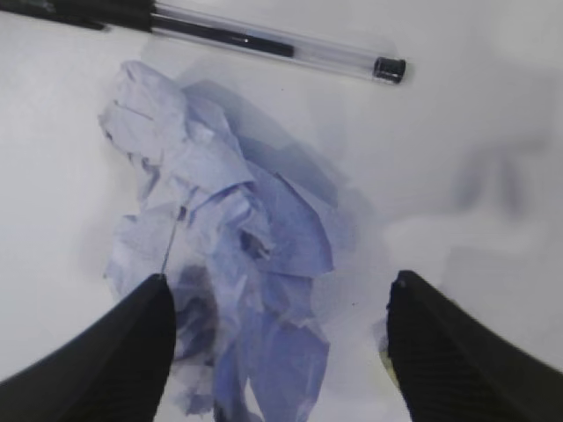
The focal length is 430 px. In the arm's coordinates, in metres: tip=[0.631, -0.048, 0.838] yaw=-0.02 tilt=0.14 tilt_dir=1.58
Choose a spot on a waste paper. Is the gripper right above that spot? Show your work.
Waste paper: at (225, 263)
Spot straight below the gripper: (278, 272)
Gap right in the picture ≈ -0.013 m
Gap up in the picture ≈ 0.015 m
Picture right, in the arm's axes = (cos(yaw), sin(yaw)) = (cos(-0.02), sin(-0.02)) = (1.000, -0.020)
Picture up, in the arm's axes = (-sin(yaw), cos(yaw)) = (0.020, 1.000)
Move = gap right × picture right + gap up × picture up = -0.013 × (1.000, -0.020) + 0.015 × (0.020, 1.000) = (-0.013, 0.015) m
Target = tip + move = (0.631, -0.048) + (-0.013, 0.015) = (0.618, -0.033) m
Distance to move = √((-0.013)² + 0.015²) = 0.01985 m
Lined up (within 0.02 m)? 0.01985 < 0.02, so yes
